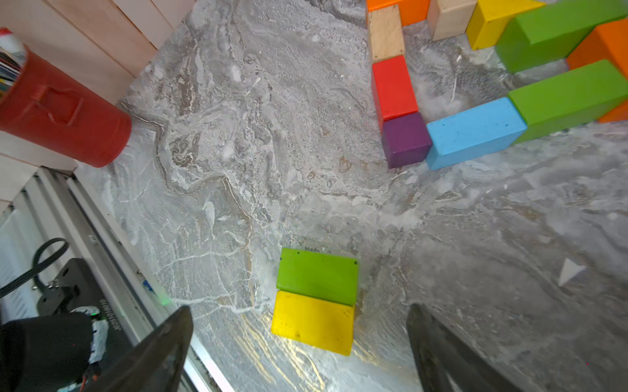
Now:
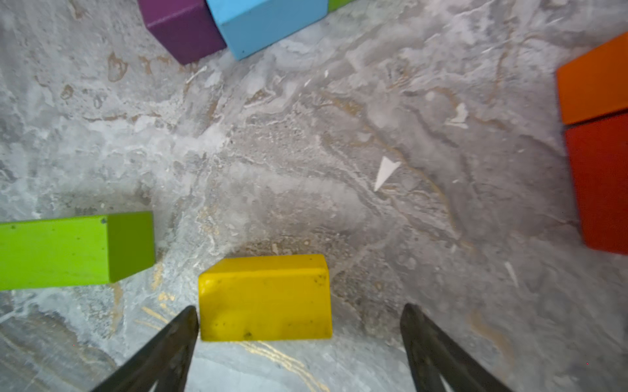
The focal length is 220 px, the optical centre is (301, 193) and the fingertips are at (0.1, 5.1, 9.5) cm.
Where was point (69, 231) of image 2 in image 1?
[332, 263]
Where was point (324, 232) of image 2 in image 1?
[507, 310]
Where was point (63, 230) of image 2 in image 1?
[329, 262]
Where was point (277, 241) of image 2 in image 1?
[461, 307]
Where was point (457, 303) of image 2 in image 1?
out of view
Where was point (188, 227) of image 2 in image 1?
[385, 278]
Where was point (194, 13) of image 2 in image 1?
[423, 147]
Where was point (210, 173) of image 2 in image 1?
[405, 242]
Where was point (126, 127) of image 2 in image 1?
[346, 201]
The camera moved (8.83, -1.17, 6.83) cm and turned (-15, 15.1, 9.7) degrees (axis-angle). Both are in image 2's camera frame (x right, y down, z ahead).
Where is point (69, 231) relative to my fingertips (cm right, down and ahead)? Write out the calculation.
In image 1: (332, 263)
Lens distortion: small
Corrected for the turn = (332, 263) rotated by (15, -15.1, -9.7) degrees = (280, 202)
Parallax in x = 280 - 69 = 211 px
Pixels from centre = 280 - 301 = -21 px
Depth = (focal length * move right - pixels from centre * move ahead) / parallax = (220 * 8.83 - (-21) * 6.83) / 211 = (1942.6 - (-143.43)) / 211 = 2086.03 / 211 = 9.9 cm
Right of the camera = (x - centre x) * depth / focal length = (69 - 301) * 9.9 / 220 = -10.4 cm
Down from the camera = (y - centre y) * depth / focal length = (231 - 193) * 9.9 / 220 = 1.7 cm
From the fingertips = (right, down, depth) - fingertips = (-10.4, 1.7, 9.9) - (0.1, 5.1, 9.5) = (-10.5, -3.4, 0.4) cm
Between the fingers? no
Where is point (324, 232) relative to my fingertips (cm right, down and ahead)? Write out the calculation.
In image 1: (507, 310)
Lens distortion: small
Corrected for the turn = (507, 310) rotated by (15, -15.1, -9.7) degrees = (417, 208)
Parallax in x = 417 - 324 = 93 px
Pixels from centre = 417 - 301 = 116 px
Depth = (focal length * move right - pixels from centre * move ahead) / parallax = (220 * 8.83 - 116 * 6.83) / 93 = (1942.6 - 792.28) / 93 = 1150.32 / 93 = 12.4 cm
Right of the camera = (x - centre x) * depth / focal length = (324 - 301) * 12.4 / 220 = 1.3 cm
Down from the camera = (y - centre y) * depth / focal length = (232 - 193) * 12.4 / 220 = 2.2 cm
From the fingertips = (right, down, depth) - fingertips = (1.3, 2.2, 12.4) - (0.1, 5.1, 9.5) = (1.2, -2.9, 2.9) cm
Between the fingers? no
